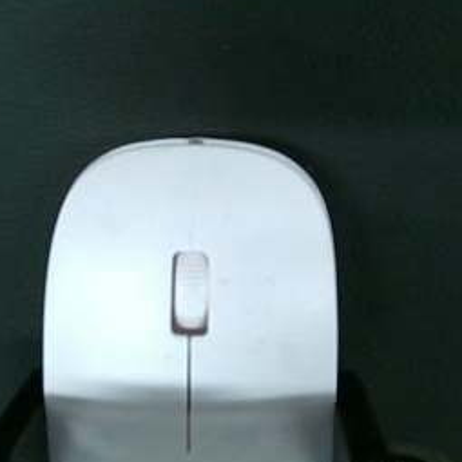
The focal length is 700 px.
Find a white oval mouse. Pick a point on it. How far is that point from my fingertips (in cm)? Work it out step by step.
Where the fingertips would meet: pixel (193, 429), depth: about 16.4 cm
White oval mouse: pixel (189, 319), depth: about 12.9 cm
Forward = object depth - fingertip depth = 12.9 - 16.4 = -3.5 cm
Right of the fingertips: about 0.1 cm
Down from the fingertips: about -3.4 cm
Straight-line distance = sqrt(forward^2 + right^2 + down^2) = sqrt((-3.5)^2 + 0.1^2 + (-3.4)^2) = 4.9 cm
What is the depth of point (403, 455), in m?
0.12
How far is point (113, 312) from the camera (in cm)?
12.9
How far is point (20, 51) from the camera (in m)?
0.15
